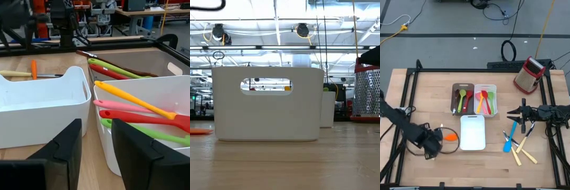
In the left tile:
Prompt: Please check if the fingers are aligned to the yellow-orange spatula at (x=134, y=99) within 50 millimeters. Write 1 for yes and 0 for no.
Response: 0

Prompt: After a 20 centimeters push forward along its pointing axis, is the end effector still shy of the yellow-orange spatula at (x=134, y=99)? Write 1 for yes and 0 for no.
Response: 0

